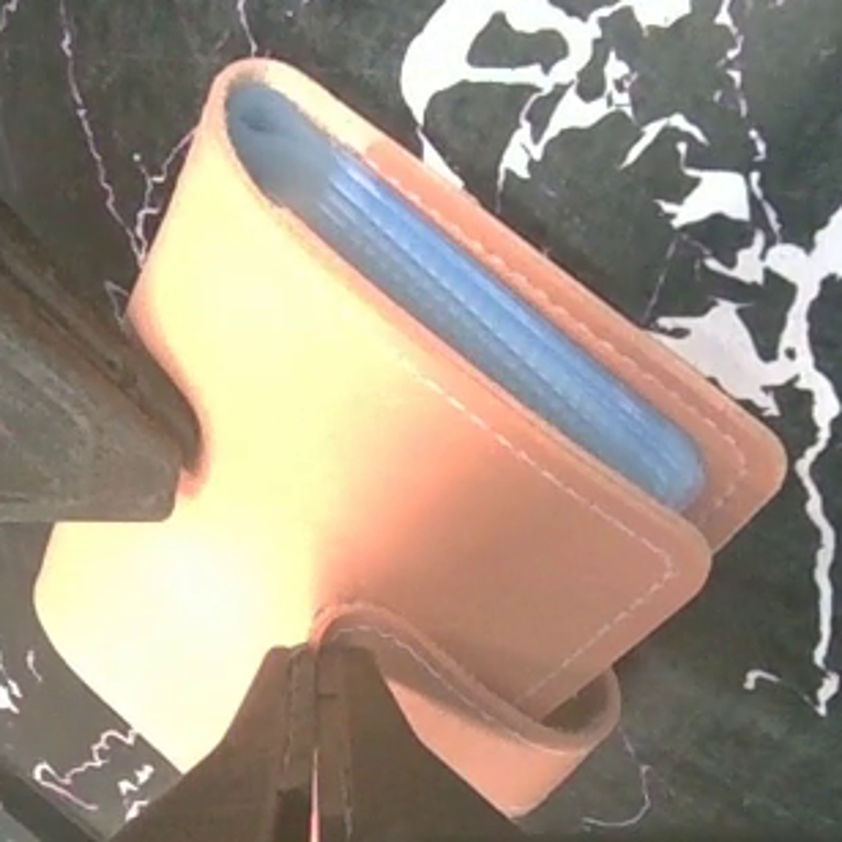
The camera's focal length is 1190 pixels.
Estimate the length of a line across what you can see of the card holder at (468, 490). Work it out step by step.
True size ~ 7.3 cm
Edge pixels: (154, 357), (615, 694)
Size in the image = sqrt((615 - 154)**2 + (694 - 357)**2) = 571 px
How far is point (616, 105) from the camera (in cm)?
11.6
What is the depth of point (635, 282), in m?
0.125
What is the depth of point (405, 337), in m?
0.128
